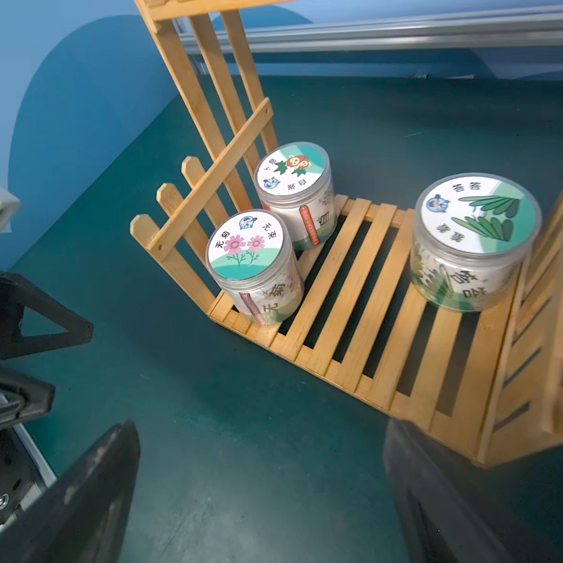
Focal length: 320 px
Operator: How long is the pink-flower-lidded jar seen at column 251, row 261, measured along its longest visible side, in m? Just the number.
Robot: 0.115
Operator: Planning a pinch grasp: is the pink-flower-lidded jar seen at column 251, row 261 narrower than the 0.06 m finger gap? Answer yes or no.
Robot: No.
Operator: please estimate depth for the pink-flower-lidded jar seen at column 251, row 261
Use m. Just the number.
Robot: 0.294
